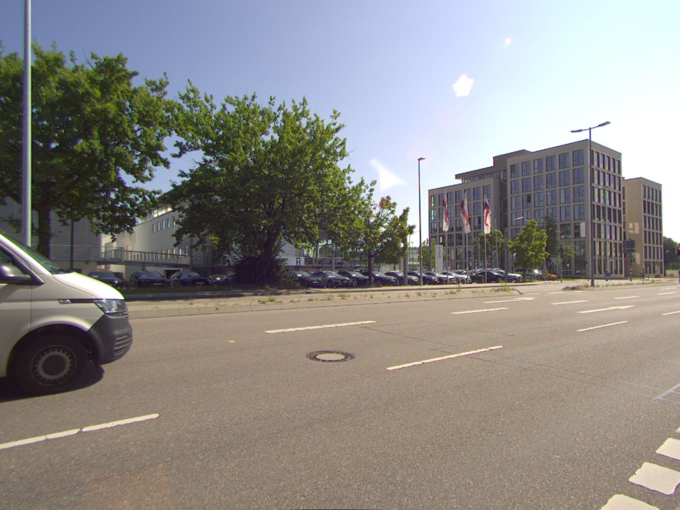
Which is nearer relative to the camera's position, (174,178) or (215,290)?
(215,290)

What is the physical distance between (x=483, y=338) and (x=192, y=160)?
23474 millimetres

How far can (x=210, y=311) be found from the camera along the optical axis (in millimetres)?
10916

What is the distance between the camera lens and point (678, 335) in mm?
8532

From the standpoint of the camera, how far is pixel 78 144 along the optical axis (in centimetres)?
1567

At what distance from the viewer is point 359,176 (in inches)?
1004

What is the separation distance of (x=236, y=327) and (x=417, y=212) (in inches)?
1107

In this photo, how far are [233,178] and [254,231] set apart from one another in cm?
316

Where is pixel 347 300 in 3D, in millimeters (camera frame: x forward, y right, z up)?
(13905, 221, -1461)

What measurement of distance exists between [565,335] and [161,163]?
19813 mm

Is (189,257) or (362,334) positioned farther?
(189,257)

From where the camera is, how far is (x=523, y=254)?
46554 mm

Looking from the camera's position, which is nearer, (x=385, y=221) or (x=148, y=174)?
(x=148, y=174)

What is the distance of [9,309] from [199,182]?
20549 mm

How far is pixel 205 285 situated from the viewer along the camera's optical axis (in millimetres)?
24396

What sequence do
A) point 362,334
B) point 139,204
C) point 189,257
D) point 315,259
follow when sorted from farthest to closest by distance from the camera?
point 315,259 > point 189,257 > point 139,204 > point 362,334

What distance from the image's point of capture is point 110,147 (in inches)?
673

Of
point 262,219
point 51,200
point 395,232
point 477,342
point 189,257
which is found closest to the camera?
point 477,342

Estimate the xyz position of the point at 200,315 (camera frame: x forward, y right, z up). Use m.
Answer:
(10.07, -3.39, -1.40)

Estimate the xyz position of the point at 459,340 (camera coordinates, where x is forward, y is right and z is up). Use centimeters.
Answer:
(768, 218, -151)

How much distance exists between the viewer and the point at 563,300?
1578 centimetres

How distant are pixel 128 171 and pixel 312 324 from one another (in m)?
15.8

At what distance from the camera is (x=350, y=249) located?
35.5m
